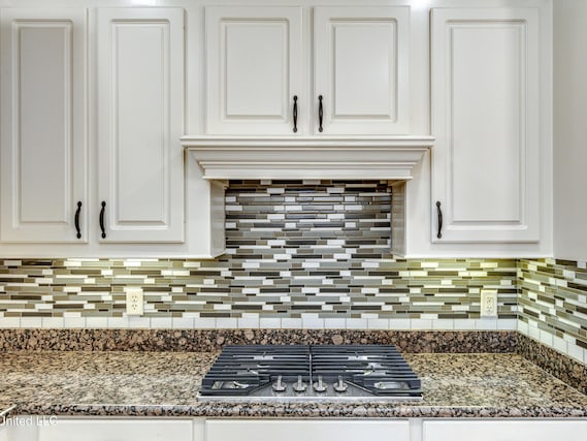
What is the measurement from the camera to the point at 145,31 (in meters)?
1.74

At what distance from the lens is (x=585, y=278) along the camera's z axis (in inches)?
61.6

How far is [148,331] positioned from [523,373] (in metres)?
1.54

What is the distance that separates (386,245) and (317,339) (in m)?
0.51

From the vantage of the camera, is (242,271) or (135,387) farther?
(242,271)

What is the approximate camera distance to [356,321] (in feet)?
6.80

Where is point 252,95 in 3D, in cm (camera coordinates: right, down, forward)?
(-15, -46, 174)

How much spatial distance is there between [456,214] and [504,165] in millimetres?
253

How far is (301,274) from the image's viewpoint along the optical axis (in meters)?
2.08

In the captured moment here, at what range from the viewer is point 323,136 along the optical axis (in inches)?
67.6

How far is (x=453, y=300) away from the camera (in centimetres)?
207

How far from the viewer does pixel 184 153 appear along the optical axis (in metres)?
1.76

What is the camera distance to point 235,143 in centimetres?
167

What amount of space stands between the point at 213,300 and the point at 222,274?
120 millimetres

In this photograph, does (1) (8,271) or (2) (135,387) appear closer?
(2) (135,387)

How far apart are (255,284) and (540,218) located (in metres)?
1.17

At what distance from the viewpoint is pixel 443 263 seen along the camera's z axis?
2.06 metres

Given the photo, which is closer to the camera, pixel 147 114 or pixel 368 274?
pixel 147 114

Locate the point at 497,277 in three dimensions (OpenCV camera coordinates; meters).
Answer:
(0.90, 0.25, 2.07)

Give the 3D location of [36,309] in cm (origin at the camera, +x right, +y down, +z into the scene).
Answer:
(-113, 39, 208)

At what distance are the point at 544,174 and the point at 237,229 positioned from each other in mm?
1239
